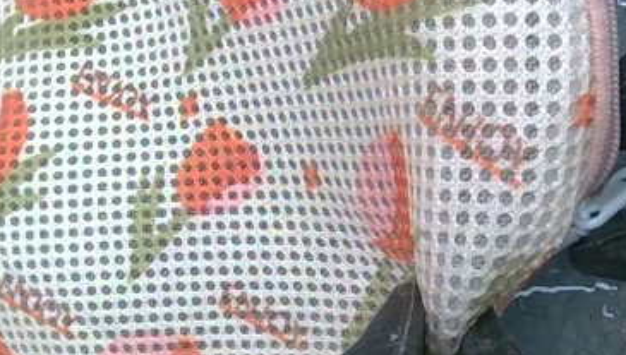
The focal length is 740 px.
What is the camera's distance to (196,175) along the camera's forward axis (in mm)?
174

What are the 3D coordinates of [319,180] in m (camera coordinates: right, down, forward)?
(0.002, 0.001, 0.159)

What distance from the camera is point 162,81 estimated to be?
0.586ft

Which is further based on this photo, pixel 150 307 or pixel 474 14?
pixel 150 307

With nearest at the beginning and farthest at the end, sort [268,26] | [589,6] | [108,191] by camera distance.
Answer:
[589,6] → [268,26] → [108,191]

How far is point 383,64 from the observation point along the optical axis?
13.2cm

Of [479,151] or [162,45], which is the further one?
[162,45]

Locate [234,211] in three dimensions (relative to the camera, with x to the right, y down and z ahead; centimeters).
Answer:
(-1.7, 0.8, 17.1)

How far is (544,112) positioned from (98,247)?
0.111 m

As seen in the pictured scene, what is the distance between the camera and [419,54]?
122mm

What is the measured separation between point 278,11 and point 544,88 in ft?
0.206

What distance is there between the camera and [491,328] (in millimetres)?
115

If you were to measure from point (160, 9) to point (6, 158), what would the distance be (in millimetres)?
52

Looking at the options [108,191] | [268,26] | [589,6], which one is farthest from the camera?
[108,191]

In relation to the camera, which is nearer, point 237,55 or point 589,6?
point 589,6

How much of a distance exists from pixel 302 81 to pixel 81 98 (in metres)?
0.060

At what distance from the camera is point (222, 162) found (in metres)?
0.172

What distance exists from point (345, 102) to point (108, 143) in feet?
0.211

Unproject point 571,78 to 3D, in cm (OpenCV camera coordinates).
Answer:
(4.0, -1.6, 11.1)

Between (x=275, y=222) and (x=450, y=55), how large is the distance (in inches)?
2.48

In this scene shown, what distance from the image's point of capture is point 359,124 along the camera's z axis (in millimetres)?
143

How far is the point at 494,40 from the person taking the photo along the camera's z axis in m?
0.116

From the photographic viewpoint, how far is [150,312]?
17.5 centimetres
